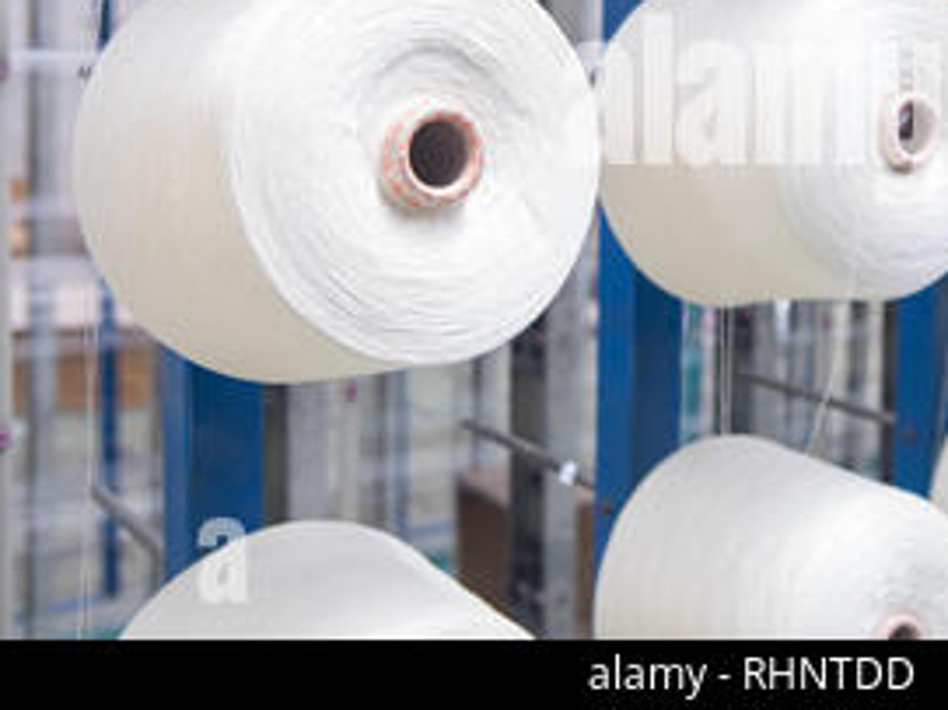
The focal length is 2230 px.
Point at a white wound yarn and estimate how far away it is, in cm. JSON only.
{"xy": [327, 166], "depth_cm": 100.4}
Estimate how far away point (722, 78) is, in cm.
115.4
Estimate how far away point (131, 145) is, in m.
1.01
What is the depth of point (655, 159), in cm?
116.9
